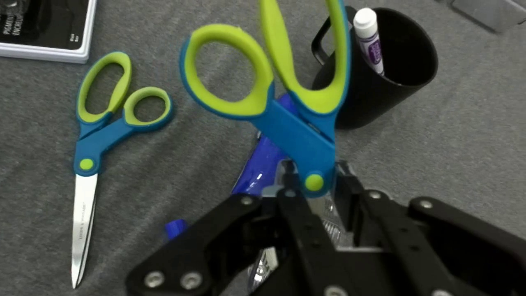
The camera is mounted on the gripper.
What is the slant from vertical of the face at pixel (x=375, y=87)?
0°
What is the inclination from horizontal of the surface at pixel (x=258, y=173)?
7°
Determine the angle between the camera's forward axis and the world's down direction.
26°
